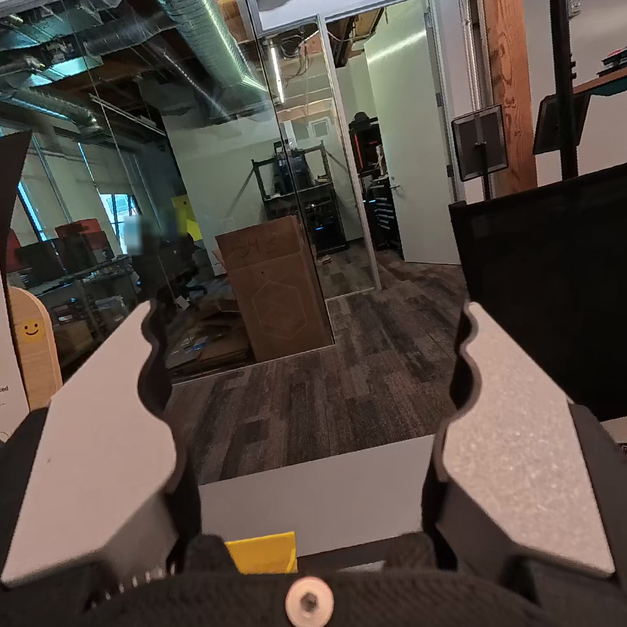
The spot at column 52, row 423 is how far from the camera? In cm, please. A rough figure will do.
Approximately 8 centimetres.
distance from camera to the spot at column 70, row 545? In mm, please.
Approximately 60 millimetres.
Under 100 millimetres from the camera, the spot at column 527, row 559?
Yes.
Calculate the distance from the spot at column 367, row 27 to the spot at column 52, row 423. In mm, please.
Approximately 5005 millimetres.
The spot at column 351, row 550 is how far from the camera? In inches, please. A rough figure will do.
Approximately 16 inches.
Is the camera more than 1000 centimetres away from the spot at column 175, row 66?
No.
